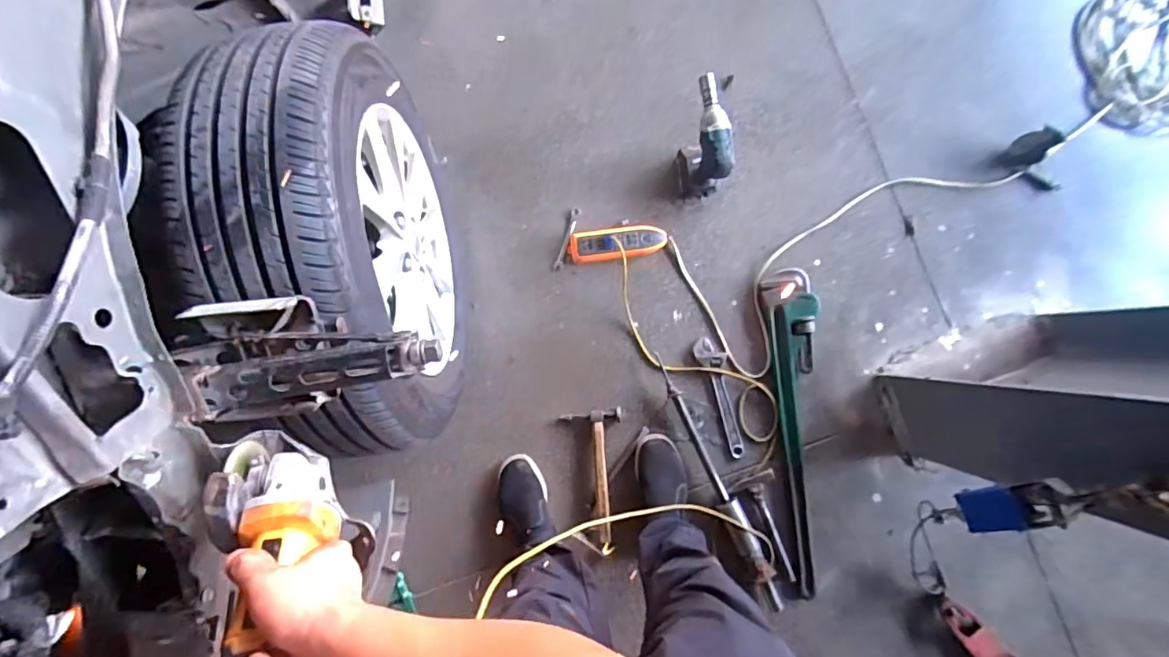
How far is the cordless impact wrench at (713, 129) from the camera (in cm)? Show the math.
Edges: (700, 76), (710, 194)
Physical span across the view ≈ 26.3 cm
Apparent span = √((710 - 700)² + (194 - 76)²) = 118 px
Focal length ≈ 520 px
Distance from the camera = focal length × physical span / apparent span = 520 × 26.3 / 118 = 115.9 cm
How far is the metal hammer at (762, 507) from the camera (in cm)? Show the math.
Edges: (765, 469), (790, 583)
Physical span across the view ≈ 27.1 cm
Apparent span = √((790 - 765)² + (583 - 469)²) = 117 px
Distance from the camera = focal length × physical span / apparent span = 520 × 27.1 / 117 = 120.4 cm
